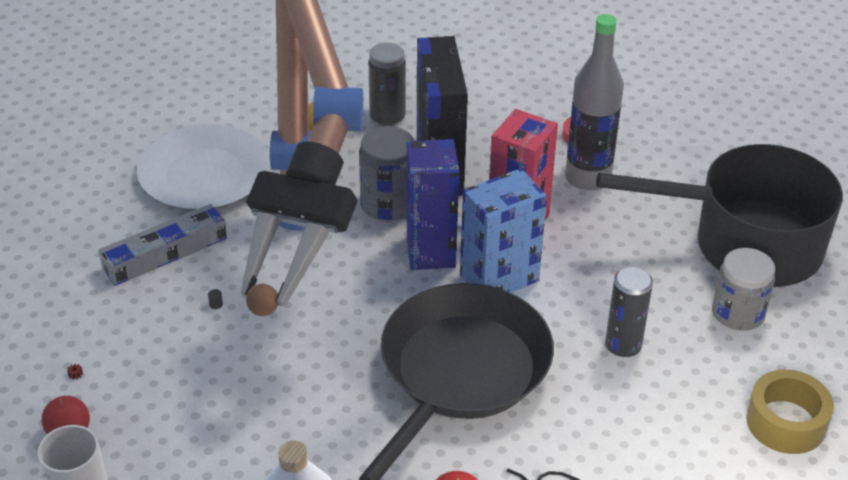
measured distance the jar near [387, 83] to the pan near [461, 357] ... 0.54 m
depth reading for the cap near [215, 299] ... 2.01 m
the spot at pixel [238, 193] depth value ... 2.19 m
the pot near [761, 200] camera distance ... 2.21 m
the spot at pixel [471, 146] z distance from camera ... 2.31 m
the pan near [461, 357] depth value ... 1.96 m
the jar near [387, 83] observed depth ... 2.28 m
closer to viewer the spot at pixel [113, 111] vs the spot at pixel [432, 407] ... the spot at pixel [432, 407]
